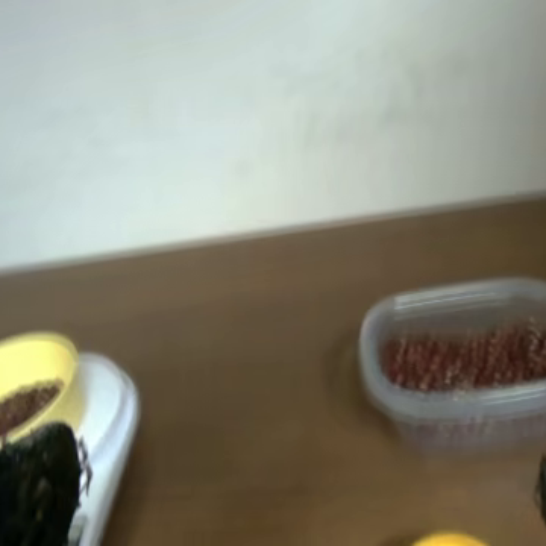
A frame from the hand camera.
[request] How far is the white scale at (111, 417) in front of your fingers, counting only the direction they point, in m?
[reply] 0.232 m
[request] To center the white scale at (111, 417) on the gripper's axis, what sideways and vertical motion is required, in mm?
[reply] Left by 165 mm and down by 195 mm
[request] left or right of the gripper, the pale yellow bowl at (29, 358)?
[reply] Left
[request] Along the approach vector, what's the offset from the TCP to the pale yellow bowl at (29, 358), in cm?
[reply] 27.2 cm
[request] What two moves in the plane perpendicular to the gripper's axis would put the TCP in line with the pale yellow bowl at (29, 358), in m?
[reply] Left by 0.245 m and down by 0.167 m
